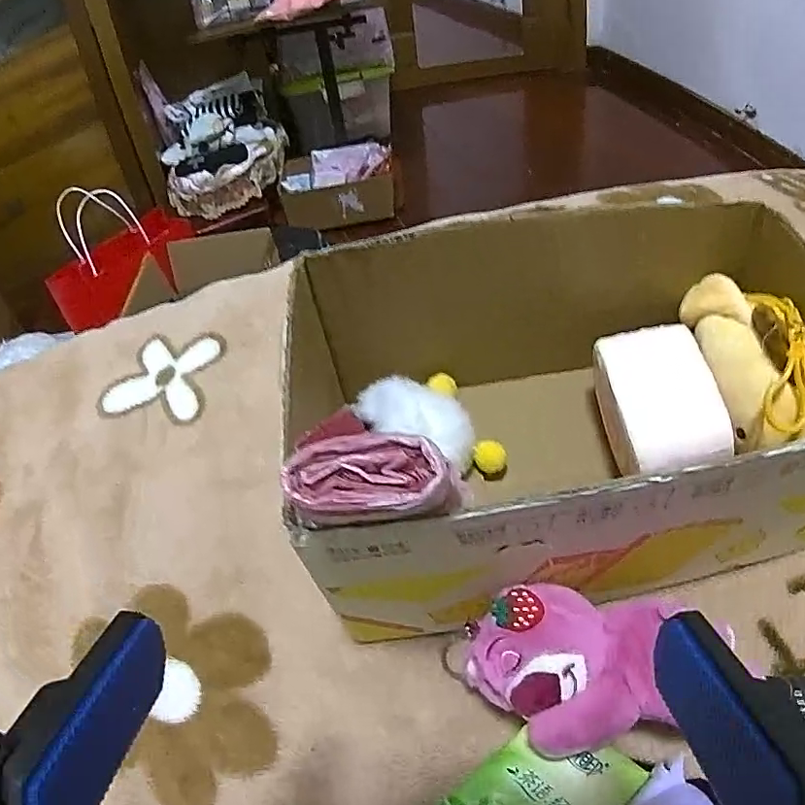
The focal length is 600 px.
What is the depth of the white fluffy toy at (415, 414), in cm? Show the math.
True span: about 5.7 cm
Opposite edges: (365, 388), (473, 444)
Span in pixels = sqrt((473 - 365)^2 + (444 - 388)^2) = 122 px
Depth = focal length * true span / span in pixels = 600 * 5.7 / 122 = 28.0 cm
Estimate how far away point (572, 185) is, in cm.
133.2
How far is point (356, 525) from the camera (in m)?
0.170
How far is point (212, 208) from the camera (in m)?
1.104
